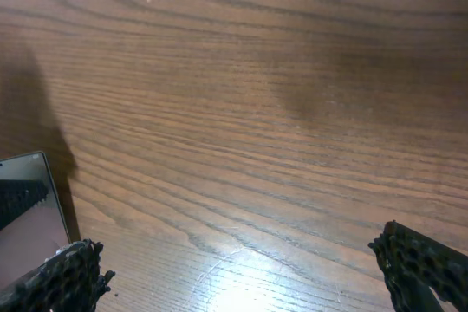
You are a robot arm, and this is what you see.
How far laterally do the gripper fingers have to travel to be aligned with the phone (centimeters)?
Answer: My estimate is 20.3 cm to the left.
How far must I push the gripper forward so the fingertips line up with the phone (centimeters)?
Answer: About 14.5 cm along the axis.
